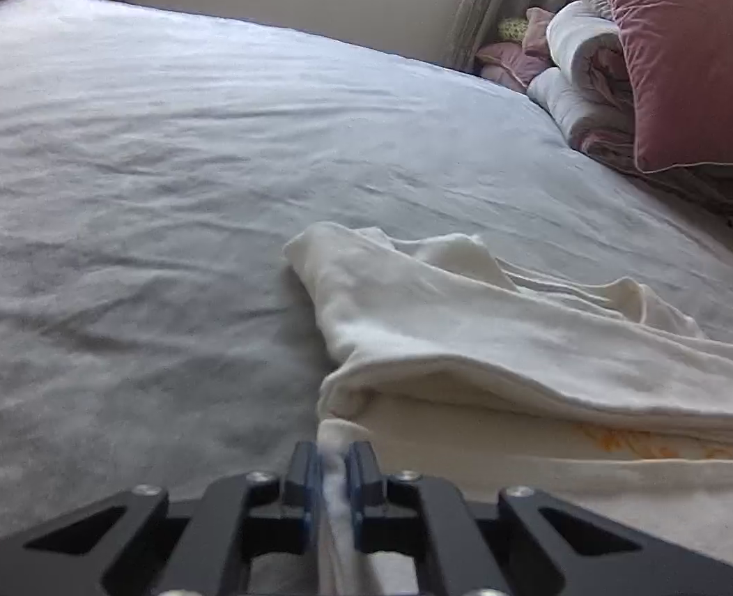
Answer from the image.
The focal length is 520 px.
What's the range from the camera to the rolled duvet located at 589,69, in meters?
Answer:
Approximately 0.874 m.
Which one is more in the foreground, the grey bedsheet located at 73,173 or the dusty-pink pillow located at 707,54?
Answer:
the grey bedsheet
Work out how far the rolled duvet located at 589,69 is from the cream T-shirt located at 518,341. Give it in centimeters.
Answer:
It's about 86.4 cm.
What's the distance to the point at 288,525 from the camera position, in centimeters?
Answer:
9.1 cm or so.
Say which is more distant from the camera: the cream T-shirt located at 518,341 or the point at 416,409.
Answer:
Looks like the cream T-shirt located at 518,341.
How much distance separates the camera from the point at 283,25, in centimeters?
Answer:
Maybe 222.0 cm.
